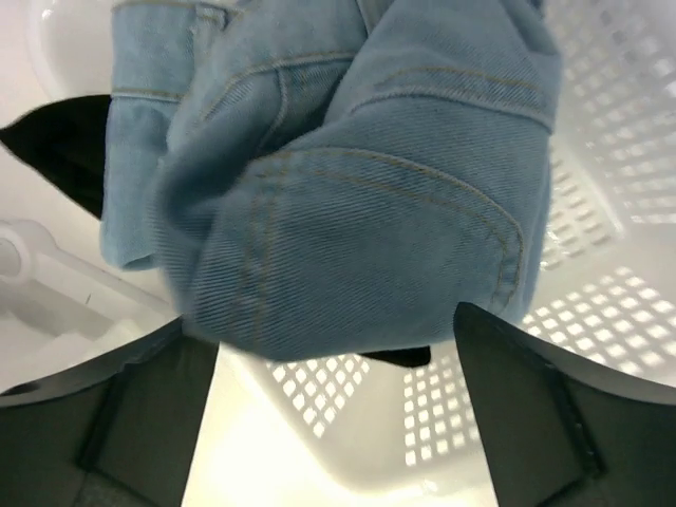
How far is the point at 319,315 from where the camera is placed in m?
0.11

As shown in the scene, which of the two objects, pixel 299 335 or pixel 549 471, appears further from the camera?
pixel 299 335

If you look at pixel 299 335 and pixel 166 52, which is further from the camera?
pixel 166 52

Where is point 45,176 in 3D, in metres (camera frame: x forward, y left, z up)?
(0.212, 0.153, 0.042)

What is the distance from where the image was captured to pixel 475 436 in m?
0.22

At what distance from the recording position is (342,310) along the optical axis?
11.5cm

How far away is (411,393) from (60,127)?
25.6 centimetres

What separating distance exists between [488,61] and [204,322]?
11.0 cm

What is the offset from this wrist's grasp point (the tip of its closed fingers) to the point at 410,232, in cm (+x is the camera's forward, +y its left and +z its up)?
(-3.3, -2.1, 2.6)

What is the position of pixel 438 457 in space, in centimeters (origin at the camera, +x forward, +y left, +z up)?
(22.7, -5.3, -11.0)

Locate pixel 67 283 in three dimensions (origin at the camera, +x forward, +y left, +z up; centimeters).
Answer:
(37.7, 25.3, -2.3)

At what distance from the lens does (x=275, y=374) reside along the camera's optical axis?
24.4cm

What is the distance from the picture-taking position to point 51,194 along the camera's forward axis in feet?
1.25

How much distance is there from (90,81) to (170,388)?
0.712 feet

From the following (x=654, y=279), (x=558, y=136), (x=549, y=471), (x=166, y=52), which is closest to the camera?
(x=549, y=471)

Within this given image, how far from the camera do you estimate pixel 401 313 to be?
0.401 feet

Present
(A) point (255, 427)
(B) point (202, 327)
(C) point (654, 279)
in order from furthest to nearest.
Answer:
(A) point (255, 427), (C) point (654, 279), (B) point (202, 327)

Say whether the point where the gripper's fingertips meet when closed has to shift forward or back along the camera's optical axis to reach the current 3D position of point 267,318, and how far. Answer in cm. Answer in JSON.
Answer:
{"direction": "back", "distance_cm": 4.0}

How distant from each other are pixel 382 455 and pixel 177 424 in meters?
0.17

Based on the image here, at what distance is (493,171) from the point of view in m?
0.12

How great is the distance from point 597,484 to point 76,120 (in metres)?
0.25

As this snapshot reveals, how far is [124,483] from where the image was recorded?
0.276 ft

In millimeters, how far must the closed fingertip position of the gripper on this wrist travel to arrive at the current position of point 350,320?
33

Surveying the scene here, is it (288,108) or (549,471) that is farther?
(288,108)

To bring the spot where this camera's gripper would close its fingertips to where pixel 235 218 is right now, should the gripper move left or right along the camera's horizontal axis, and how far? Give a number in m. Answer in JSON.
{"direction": "left", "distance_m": 0.027}

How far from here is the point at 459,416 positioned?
0.24 m

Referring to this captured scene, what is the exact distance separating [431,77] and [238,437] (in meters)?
0.36
